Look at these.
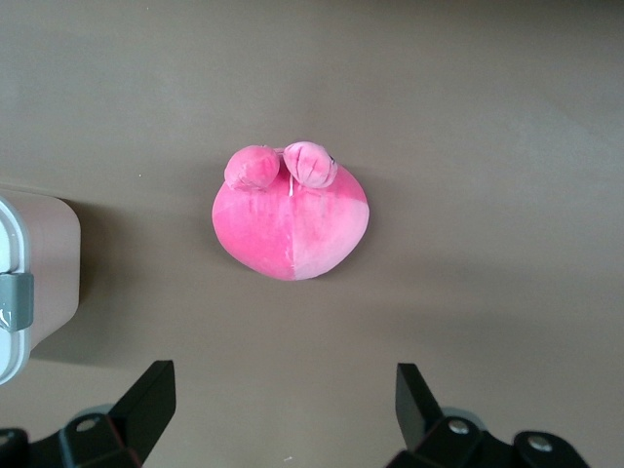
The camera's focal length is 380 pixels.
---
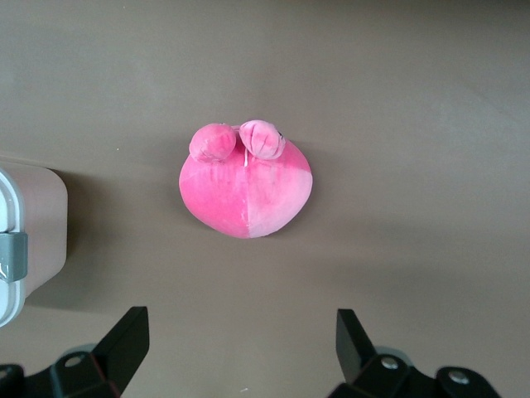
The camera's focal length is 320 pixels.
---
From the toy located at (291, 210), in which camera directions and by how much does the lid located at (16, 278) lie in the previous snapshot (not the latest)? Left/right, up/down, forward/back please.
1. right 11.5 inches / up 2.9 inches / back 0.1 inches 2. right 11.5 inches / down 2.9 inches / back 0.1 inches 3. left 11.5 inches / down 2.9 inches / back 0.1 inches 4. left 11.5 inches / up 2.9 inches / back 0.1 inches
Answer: 3
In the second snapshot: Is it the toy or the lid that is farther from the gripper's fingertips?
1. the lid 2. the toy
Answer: 1
